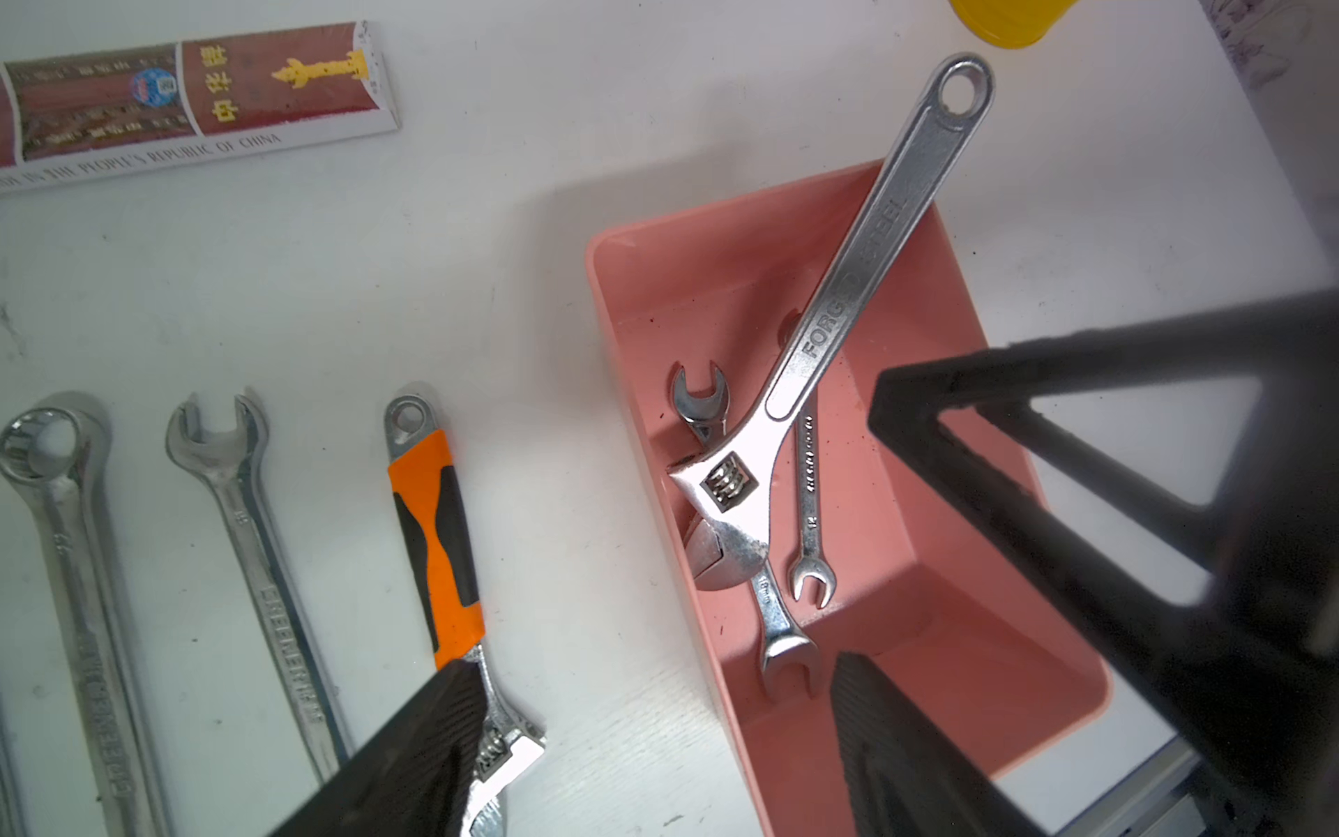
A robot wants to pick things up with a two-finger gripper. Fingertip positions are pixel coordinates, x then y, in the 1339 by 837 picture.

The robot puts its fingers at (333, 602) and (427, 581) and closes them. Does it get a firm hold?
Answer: No

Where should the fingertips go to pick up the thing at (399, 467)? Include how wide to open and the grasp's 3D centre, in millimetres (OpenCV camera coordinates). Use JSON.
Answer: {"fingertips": [[383, 539], [490, 504]], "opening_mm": 50, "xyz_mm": [-109, 49, 227]}

